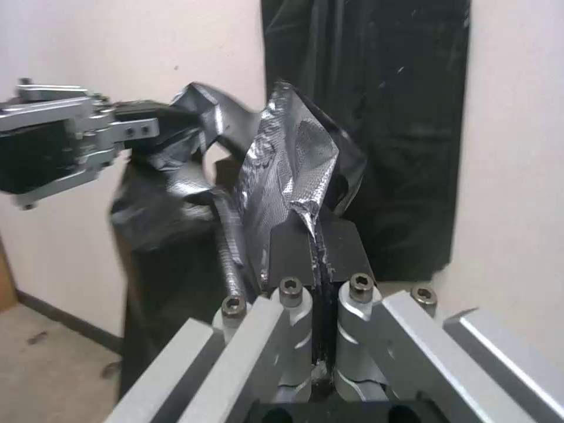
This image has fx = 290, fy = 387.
The camera is separated from the point at (455, 305) by 45.3 cm.
